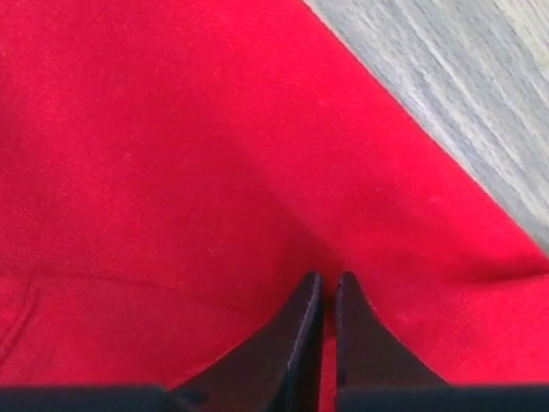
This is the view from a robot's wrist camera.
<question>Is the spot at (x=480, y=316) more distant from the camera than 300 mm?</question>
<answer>no</answer>
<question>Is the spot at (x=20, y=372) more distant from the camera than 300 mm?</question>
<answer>no</answer>
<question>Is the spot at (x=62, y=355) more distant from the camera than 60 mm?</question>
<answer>yes</answer>
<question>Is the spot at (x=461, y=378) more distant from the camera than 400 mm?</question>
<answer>no</answer>
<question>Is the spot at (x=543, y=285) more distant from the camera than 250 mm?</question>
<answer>no</answer>
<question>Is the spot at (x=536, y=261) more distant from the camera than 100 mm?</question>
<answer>yes</answer>
